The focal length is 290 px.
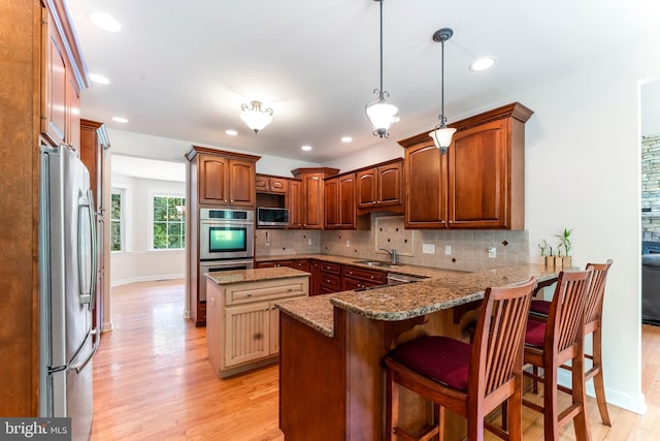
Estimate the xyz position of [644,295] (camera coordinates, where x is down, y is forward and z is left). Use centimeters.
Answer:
(106, 407, -444)

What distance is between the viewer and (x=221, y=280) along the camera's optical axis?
263 centimetres

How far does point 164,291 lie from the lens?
6.17 m

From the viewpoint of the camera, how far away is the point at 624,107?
88.7 inches

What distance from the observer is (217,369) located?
2.70 meters

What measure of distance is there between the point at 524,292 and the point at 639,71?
7.72 ft

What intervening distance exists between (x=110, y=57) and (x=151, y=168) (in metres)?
5.16

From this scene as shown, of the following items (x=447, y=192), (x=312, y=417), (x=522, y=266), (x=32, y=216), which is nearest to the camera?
(x=32, y=216)

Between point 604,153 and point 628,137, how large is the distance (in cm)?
16

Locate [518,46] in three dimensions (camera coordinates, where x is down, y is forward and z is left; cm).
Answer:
(-129, 214, -140)

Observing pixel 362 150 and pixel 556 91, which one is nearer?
pixel 556 91

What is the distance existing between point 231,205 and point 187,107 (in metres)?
1.48

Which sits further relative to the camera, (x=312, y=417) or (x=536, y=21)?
(x=536, y=21)

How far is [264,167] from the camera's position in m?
5.27

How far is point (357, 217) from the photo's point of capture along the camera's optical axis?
4.55 m

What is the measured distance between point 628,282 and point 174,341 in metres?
4.50

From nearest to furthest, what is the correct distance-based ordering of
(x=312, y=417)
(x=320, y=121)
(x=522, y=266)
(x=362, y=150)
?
(x=312, y=417) < (x=522, y=266) < (x=320, y=121) < (x=362, y=150)

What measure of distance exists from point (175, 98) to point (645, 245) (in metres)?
8.53

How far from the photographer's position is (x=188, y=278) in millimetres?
4406

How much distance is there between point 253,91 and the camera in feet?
9.25

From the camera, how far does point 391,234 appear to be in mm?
4348

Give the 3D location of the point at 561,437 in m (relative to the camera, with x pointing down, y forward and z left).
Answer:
(1.44, 1.91, -1.54)

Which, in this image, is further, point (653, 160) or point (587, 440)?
point (653, 160)
